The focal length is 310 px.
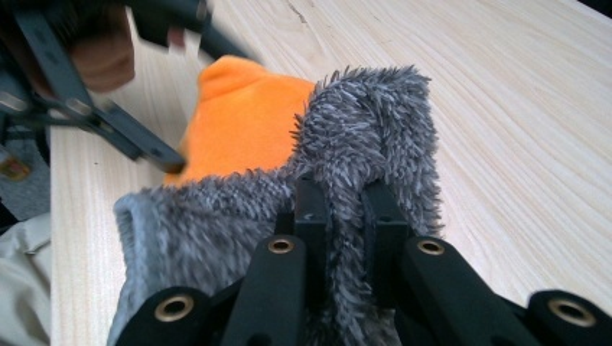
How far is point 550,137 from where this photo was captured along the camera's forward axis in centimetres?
26.2

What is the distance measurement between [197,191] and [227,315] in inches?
1.85

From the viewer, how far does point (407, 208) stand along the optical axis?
0.09 meters

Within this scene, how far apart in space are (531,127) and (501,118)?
0.99 inches

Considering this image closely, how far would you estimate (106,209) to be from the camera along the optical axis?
219mm

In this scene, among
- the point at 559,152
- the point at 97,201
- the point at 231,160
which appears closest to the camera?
the point at 231,160

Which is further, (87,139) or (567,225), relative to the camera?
(87,139)

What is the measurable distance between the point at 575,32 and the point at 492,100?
0.17 m

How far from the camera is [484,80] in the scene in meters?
0.30

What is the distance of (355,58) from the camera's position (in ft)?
1.05

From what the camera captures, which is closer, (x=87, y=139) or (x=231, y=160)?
(x=231, y=160)

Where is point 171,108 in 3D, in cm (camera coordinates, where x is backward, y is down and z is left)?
(-27.6, -5.7, 11.9)

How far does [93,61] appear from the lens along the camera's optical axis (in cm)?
17.2

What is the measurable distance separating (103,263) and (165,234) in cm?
14.4

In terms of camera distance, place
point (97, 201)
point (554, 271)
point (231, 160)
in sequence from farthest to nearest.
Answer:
point (97, 201) → point (554, 271) → point (231, 160)

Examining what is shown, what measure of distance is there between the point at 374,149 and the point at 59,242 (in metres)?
0.22

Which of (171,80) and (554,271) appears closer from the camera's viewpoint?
(554,271)

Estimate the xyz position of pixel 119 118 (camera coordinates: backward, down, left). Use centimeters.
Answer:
(-13.1, -2.3, 7.8)

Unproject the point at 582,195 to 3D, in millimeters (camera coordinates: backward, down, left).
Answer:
(-230, 17, -205)

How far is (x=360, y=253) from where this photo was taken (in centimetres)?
8.3

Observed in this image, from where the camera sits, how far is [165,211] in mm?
92

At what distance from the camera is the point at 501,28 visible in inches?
14.07

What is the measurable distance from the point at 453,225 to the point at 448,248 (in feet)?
0.54
